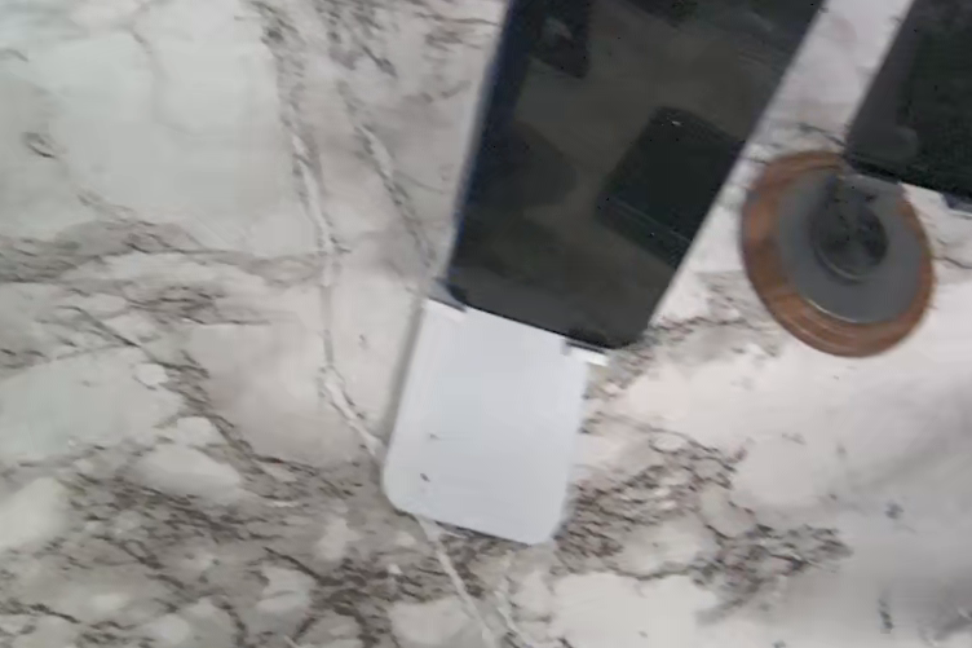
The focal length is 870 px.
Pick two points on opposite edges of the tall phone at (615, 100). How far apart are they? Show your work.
Physical size ≈ 6.9 cm
Edge pixels: (495, 53), (736, 149)
Size in the image = √((736 - 495)² + (149 - 53)²) = 259 px
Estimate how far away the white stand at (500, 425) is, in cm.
32.3
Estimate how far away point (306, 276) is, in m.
0.330
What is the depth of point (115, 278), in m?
0.312
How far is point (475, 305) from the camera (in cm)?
29.9
